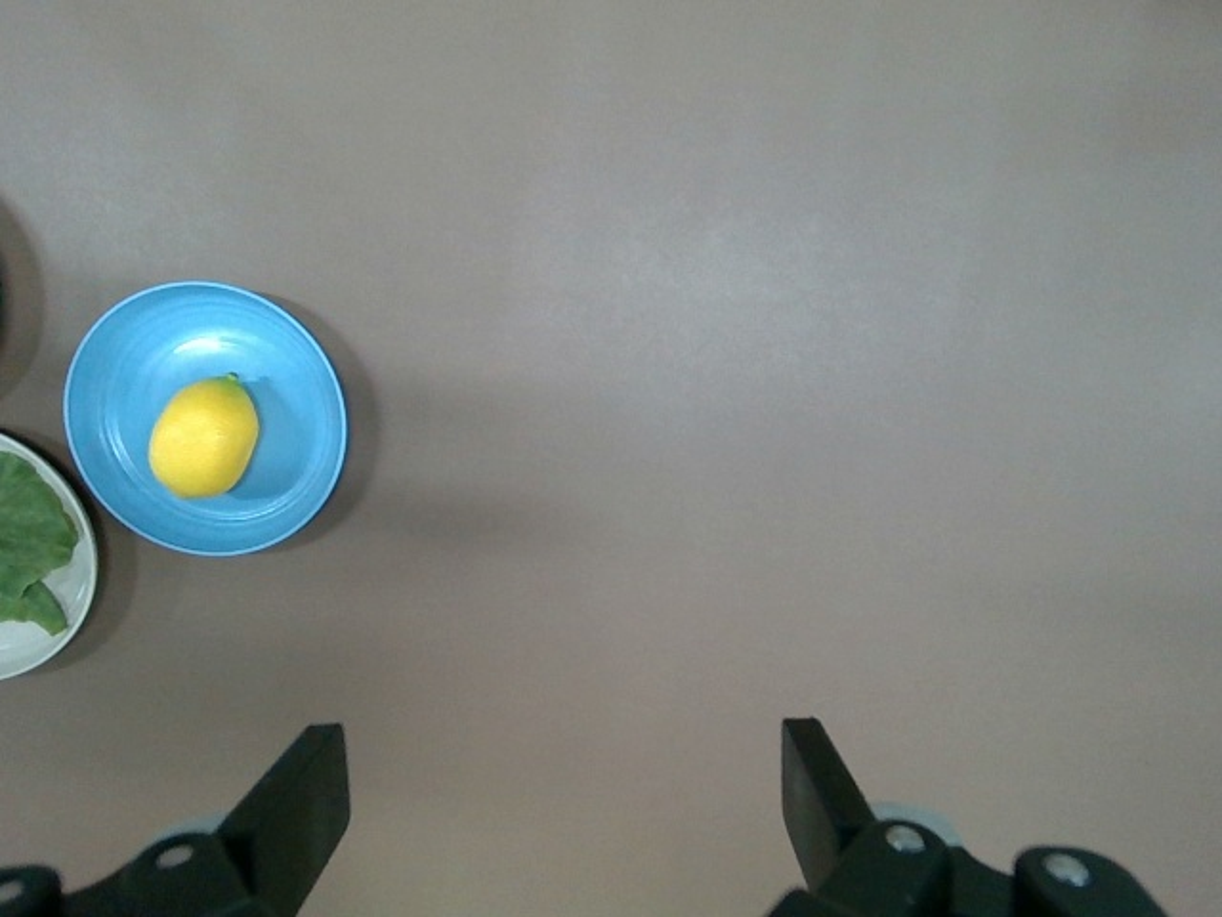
> Is it a mistake to try to cover the blue plate at x=115, y=363 with a cloth cut exactly to the outline of the lemon?
Yes.
> If the arm's fingers were set just wide enough for the blue plate at x=115, y=363, would they be too wide for the lemon?
Yes.
> Turning the camera which way, right or left, would succeed in moving the lemon toward the centre of the frame?
Left.
